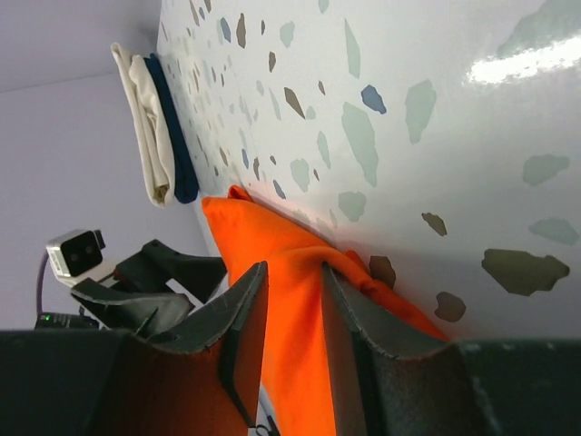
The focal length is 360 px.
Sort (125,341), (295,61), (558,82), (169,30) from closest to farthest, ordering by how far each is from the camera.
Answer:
(125,341) → (558,82) → (295,61) → (169,30)

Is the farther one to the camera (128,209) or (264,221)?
(128,209)

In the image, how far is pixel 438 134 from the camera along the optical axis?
0.082 m

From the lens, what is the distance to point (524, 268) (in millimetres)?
73

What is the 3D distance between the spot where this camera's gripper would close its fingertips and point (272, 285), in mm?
37

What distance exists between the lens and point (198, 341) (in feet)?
0.216

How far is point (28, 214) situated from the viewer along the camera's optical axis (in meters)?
0.701

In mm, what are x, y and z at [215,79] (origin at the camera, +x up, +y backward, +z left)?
(99, -245, 57)

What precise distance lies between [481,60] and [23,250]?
0.873 m

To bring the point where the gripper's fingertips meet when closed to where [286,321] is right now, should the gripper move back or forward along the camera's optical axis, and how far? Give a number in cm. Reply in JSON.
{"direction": "forward", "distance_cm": 3.2}

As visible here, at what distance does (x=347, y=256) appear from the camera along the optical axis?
144 millimetres

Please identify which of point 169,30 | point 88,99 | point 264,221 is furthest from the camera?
point 88,99

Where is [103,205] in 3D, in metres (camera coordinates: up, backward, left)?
(0.038, -0.750, 0.412)

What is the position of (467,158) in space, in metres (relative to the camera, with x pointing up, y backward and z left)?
(0.014, -0.077, -0.037)

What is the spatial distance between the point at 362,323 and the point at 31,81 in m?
0.791

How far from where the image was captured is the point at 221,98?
0.250 metres

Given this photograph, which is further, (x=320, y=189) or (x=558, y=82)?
(x=320, y=189)

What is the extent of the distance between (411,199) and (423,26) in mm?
43

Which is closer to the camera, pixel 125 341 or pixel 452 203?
pixel 125 341

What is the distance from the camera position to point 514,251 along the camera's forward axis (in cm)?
7.4

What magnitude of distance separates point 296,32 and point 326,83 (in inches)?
0.92

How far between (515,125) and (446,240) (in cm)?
3.5

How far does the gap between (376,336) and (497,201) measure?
3.7 cm

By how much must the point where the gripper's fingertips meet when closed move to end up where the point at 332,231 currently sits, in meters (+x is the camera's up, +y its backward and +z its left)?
(0.015, -0.005, -0.016)

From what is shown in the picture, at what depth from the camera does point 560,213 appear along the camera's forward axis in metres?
0.062

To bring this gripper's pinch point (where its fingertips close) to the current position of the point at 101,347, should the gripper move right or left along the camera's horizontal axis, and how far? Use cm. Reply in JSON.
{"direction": "left", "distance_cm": 1.7}

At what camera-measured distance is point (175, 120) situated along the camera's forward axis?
50.9 cm
